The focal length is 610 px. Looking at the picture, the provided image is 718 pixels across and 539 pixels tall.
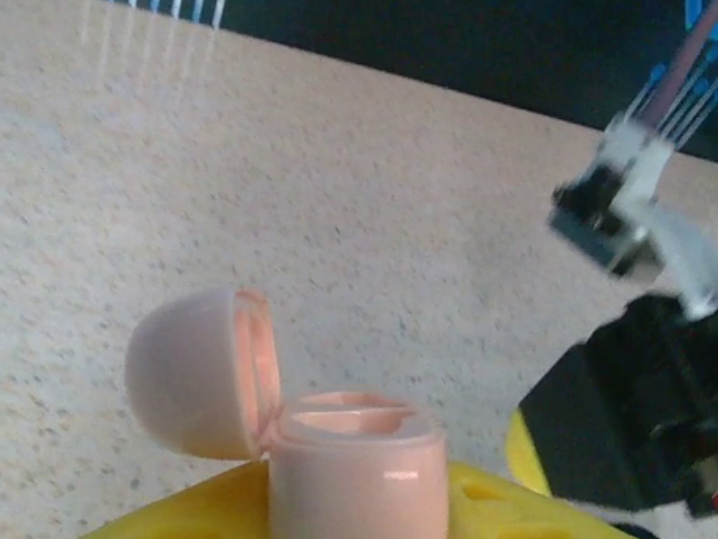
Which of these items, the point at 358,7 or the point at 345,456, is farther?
the point at 358,7

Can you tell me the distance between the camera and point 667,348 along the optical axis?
0.608 ft

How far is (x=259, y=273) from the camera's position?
0.354m

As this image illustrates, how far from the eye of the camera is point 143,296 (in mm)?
309

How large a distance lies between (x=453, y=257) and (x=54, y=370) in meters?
0.273

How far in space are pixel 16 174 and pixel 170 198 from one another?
3.33 inches

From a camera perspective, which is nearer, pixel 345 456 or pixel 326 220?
pixel 345 456

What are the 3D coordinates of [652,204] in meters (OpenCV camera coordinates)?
(0.109, -0.024, 0.228)

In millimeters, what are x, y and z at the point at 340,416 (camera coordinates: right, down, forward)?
(-2, 17, 72)

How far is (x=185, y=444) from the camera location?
0.215 feet

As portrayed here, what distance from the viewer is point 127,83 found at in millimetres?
444

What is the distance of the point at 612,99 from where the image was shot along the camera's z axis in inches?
28.76

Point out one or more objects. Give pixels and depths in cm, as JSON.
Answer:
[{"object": "case", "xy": [356, 511], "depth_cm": 5.8}]

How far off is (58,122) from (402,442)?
0.393 m

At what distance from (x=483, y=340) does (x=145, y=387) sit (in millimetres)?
336

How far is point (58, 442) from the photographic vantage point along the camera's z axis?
0.241m

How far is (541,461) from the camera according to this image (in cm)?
22.9

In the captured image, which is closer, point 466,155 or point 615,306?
point 615,306
